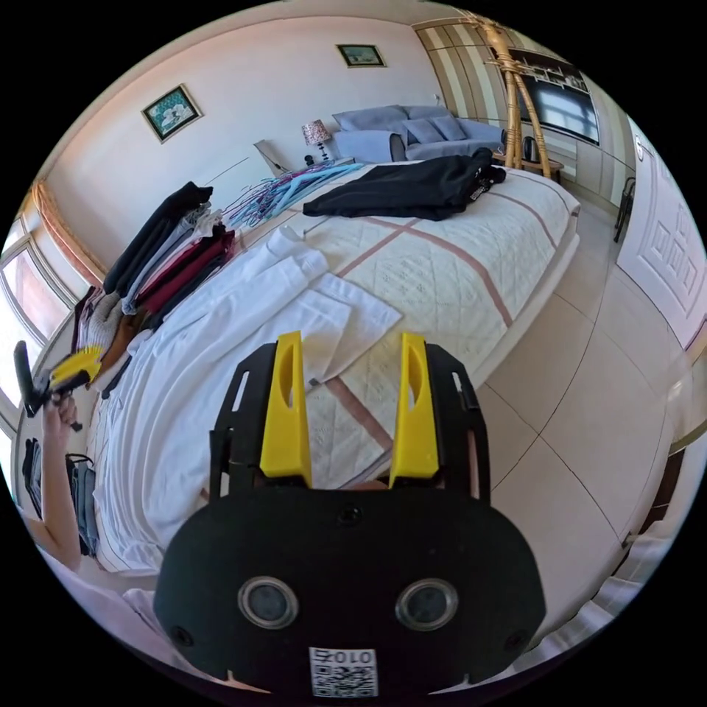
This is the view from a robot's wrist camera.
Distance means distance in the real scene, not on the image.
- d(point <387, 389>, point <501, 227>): 10 inches
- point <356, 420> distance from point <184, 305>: 20 inches
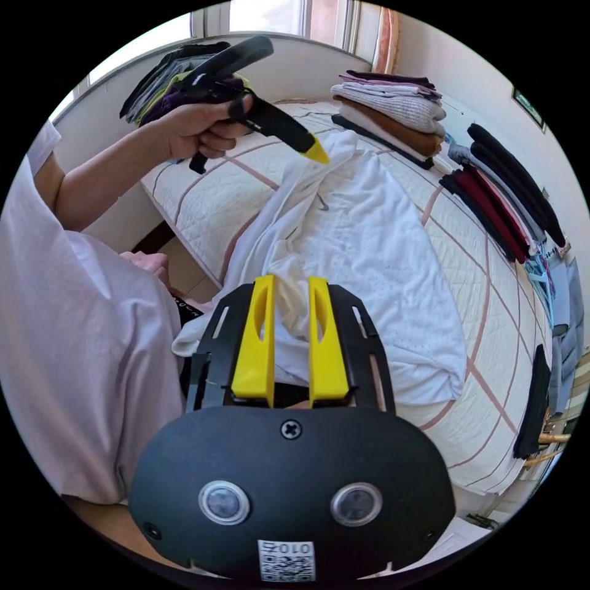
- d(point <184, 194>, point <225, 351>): 14 inches
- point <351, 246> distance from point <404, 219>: 5 inches
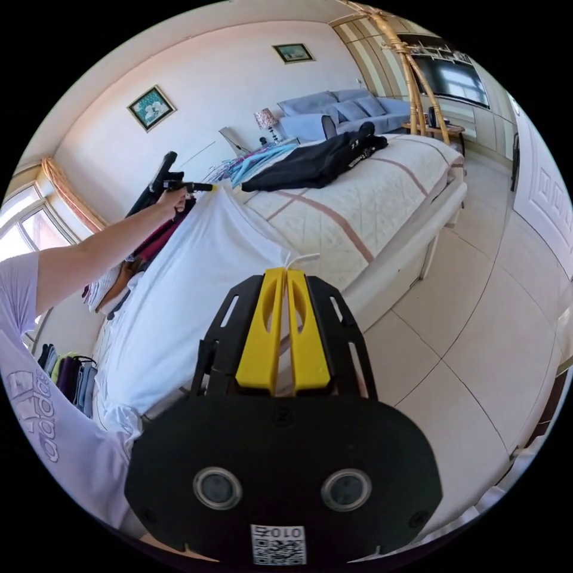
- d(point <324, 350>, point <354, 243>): 8 inches
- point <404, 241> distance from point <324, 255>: 7 inches
